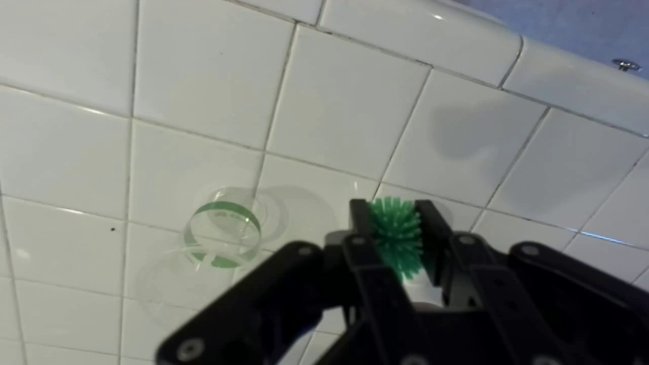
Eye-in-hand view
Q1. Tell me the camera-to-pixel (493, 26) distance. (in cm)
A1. 28.6

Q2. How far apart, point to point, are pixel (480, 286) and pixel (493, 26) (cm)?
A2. 25.7

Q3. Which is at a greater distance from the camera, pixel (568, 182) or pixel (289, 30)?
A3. pixel (568, 182)

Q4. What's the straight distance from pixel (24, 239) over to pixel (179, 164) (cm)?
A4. 18.9

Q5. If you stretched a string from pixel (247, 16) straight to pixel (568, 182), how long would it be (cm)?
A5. 32.6

